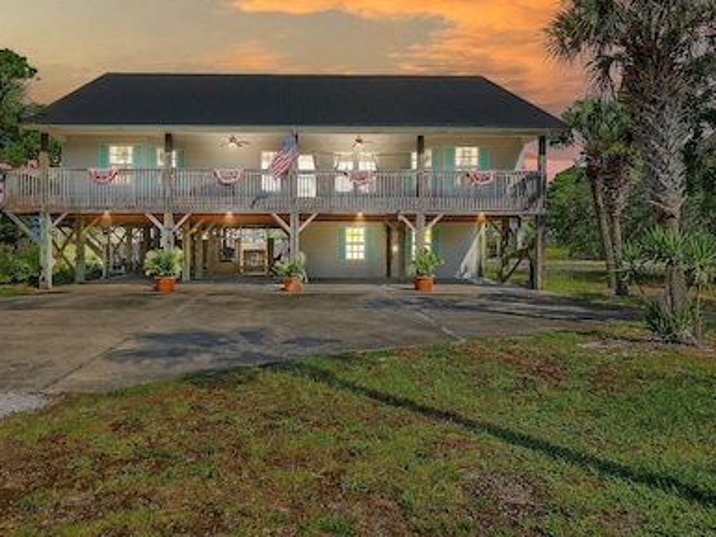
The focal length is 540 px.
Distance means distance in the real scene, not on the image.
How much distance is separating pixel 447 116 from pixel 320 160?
5.30 m

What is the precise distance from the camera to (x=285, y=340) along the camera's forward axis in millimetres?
9799

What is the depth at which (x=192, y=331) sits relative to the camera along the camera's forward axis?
10686 millimetres

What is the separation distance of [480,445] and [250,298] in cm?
1218

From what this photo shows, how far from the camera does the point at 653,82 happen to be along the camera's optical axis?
10.1 m

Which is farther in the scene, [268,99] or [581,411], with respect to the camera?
[268,99]

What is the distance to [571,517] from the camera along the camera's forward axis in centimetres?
366

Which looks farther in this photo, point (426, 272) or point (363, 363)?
point (426, 272)

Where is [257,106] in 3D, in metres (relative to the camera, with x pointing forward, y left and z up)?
(21.48, 4.09, 6.55)

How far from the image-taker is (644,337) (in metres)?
10.2

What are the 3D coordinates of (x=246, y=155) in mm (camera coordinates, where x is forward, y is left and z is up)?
(21850, 4613, 4671)

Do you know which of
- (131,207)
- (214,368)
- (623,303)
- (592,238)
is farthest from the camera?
(592,238)

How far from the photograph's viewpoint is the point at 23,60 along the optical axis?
3603 centimetres

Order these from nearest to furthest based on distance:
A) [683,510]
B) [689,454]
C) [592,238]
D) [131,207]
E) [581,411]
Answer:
[683,510], [689,454], [581,411], [131,207], [592,238]

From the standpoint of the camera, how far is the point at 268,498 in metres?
3.85

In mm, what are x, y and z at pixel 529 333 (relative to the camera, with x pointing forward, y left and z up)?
(10718, -3296, -1248)

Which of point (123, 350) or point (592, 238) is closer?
point (123, 350)

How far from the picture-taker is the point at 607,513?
146 inches

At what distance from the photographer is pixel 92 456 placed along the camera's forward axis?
4.54 m

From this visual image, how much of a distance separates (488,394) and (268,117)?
16.6 meters

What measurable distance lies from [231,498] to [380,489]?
3.49 ft

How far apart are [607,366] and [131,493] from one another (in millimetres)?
6536

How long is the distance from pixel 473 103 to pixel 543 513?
2098 centimetres
